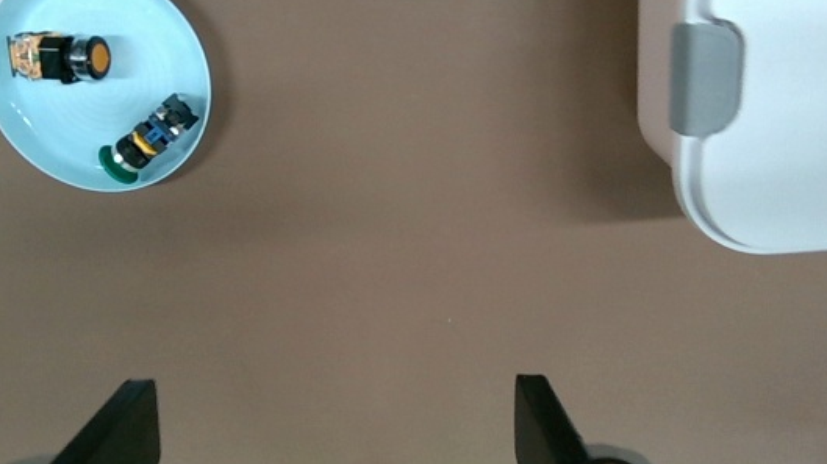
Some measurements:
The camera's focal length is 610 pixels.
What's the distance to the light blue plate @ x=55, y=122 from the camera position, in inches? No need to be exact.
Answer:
20 in
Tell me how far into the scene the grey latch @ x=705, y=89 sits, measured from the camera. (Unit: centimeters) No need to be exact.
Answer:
34 cm
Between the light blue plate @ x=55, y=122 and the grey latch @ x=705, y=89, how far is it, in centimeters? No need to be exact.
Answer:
49 cm
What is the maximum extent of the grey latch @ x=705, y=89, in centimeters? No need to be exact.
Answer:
6 cm
